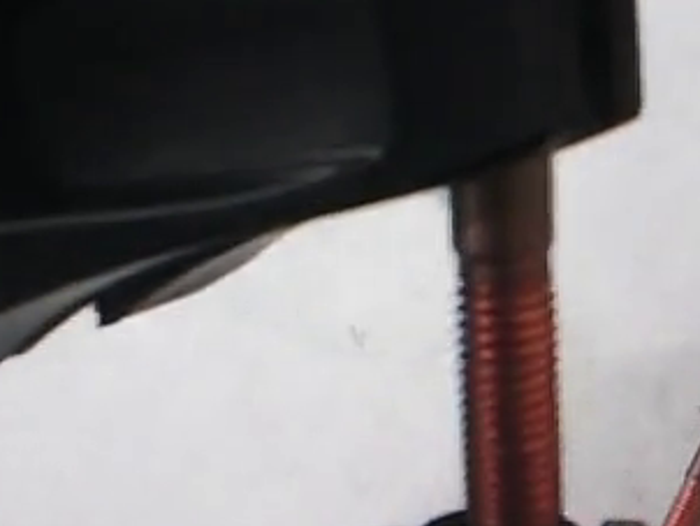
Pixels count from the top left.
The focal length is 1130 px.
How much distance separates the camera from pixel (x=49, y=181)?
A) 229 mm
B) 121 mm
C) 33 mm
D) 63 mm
B)
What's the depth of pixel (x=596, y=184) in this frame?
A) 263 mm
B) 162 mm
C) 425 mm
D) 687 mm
C)
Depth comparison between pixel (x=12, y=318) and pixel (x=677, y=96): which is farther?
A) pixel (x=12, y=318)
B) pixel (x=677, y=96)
B)
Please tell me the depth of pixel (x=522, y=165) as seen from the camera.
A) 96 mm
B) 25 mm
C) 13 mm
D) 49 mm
A)
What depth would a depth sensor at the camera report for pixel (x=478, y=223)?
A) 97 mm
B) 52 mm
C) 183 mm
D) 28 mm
A)
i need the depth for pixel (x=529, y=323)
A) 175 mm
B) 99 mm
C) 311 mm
B)
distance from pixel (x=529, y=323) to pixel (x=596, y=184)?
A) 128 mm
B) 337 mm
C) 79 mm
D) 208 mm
B)
